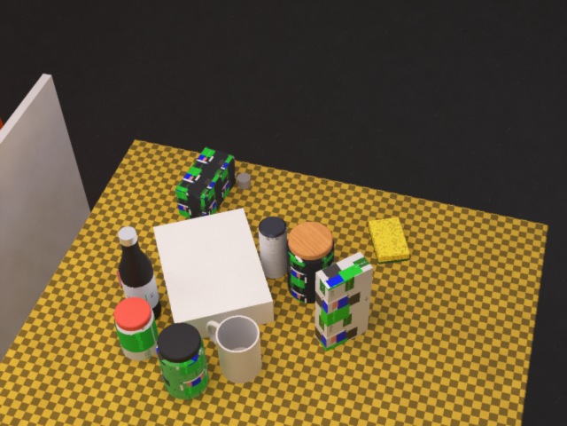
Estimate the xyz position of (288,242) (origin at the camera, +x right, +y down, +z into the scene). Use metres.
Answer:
(0.009, 0.054, 1.561)

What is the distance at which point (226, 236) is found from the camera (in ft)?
5.459

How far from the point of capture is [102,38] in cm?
344.5

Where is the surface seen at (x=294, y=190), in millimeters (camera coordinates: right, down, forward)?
(24, -48, 1833)

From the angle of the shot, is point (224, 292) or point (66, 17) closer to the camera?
point (224, 292)

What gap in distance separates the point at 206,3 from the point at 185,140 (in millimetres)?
823

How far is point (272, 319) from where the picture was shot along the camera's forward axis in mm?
1606

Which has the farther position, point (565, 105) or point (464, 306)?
point (565, 105)

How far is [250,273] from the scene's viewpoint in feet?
5.258

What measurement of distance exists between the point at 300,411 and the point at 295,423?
25 millimetres

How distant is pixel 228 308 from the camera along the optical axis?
5.091ft

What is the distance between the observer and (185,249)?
5.393ft

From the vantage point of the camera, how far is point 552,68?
3.266 m

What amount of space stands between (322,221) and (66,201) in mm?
688

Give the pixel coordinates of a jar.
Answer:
(307, 258)

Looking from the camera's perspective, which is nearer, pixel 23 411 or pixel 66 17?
pixel 23 411

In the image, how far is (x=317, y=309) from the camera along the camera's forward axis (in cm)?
151.3

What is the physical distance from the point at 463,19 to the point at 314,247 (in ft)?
7.292
